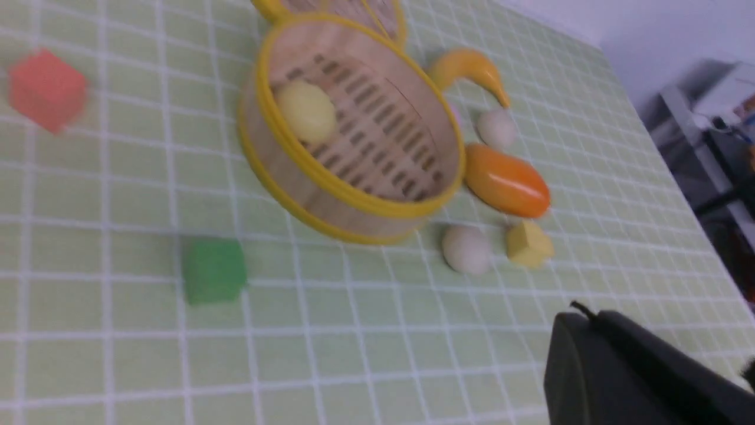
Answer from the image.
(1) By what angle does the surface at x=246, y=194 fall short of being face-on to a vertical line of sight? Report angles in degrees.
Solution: approximately 0 degrees
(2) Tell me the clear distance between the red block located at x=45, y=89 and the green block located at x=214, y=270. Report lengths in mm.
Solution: approximately 128 mm
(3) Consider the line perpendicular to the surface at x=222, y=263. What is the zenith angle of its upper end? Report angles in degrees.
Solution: approximately 0 degrees
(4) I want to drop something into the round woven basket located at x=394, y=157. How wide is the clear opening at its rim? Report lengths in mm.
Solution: approximately 214 mm
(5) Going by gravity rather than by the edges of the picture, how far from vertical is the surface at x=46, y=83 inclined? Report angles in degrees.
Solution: approximately 86 degrees
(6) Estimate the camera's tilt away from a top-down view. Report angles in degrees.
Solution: approximately 47 degrees
